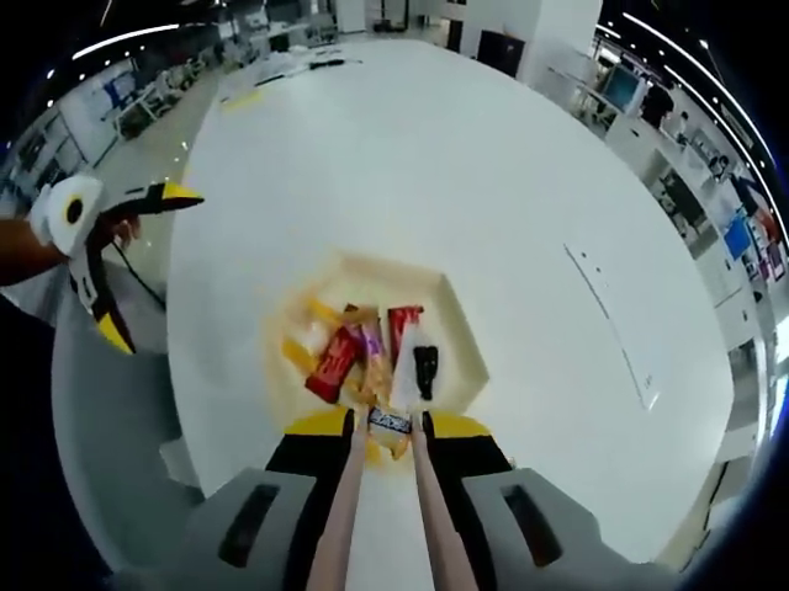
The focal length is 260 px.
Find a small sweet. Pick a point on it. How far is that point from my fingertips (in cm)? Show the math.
Where the fingertips would meet: pixel (412, 404), depth ~ 12.8 cm
Small sweet: pixel (340, 353), depth ~ 24.0 cm
Ahead = object depth - fingertip depth = 24.0 - 12.8 = 11.2 cm
Right of the fingertips ~ -5.8 cm
Down from the fingertips ~ -0.2 cm
Distance = sqrt(ahead**2 + right**2 + down**2) = sqrt(11.2**2 + (-5.8)**2 + (-0.2)**2) = 12.6 cm
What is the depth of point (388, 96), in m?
0.52
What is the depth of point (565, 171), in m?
0.42
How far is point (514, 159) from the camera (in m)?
0.42
